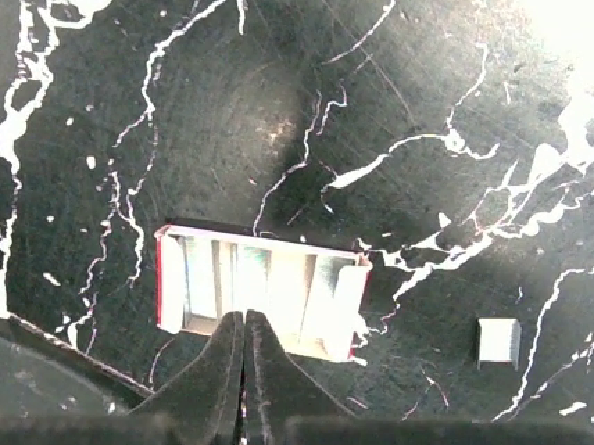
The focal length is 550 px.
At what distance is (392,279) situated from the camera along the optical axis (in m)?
0.190

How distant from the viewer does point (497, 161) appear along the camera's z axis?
17.1 centimetres

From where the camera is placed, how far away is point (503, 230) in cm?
17.9

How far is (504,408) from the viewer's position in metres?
0.203

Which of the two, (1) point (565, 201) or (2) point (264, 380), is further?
(1) point (565, 201)

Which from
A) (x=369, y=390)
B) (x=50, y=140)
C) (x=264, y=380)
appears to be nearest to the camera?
(x=264, y=380)

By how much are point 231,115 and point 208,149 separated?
0.045ft

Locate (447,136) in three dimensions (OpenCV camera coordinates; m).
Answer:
(0.045, -0.026, 0.170)

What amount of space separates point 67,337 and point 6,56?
0.112 metres

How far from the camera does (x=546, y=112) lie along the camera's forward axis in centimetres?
16.5

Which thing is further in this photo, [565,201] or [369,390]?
[369,390]

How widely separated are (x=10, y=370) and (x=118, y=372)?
2.26 inches

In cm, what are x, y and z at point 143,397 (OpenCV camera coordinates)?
(-6.8, 7.7, 23.2)

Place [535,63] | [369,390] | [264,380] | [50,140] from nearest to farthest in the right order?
[264,380], [535,63], [50,140], [369,390]

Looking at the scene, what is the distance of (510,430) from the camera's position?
34mm

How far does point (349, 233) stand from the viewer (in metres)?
0.185

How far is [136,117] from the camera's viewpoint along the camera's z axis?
17.9cm

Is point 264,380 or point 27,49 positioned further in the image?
point 27,49

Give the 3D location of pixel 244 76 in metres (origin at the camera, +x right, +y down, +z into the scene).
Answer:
(-0.016, -0.045, 0.171)

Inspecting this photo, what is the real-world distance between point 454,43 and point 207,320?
0.124m

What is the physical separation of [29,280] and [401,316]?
0.477ft

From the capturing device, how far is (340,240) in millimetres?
187

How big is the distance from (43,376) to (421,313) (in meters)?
0.167
